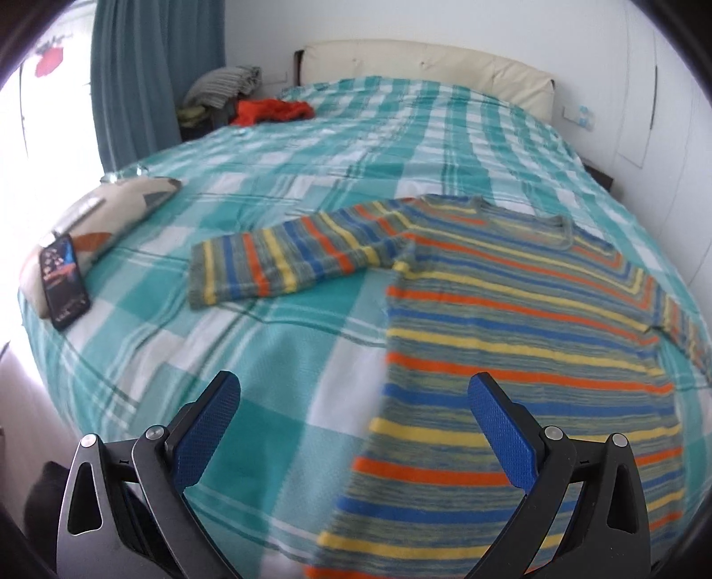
1. Of the spot at pixel (174, 428) and the teal checked bedspread at (276, 356), which one is farther from the camera?
The teal checked bedspread at (276, 356) sits farther back.
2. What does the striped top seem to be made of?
Knitted fabric
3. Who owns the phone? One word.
Unknown
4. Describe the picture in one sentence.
A striped long-sleeved top is spread out on a bed with a teal and white checked cover, with a phone and a cushion at the left and two gripper jaws in the foreground.
5. Is the camera more than 0.4 m away from the spot at pixel (193, 393)?
No
6. Depth-wise, the spot at pixel (538, 435) or the spot at pixel (266, 156): which comes first?
the spot at pixel (538, 435)
7. Is the small striped sweater at (511, 321) located more distant from the camera compared to the spot at pixel (562, 147)?
No
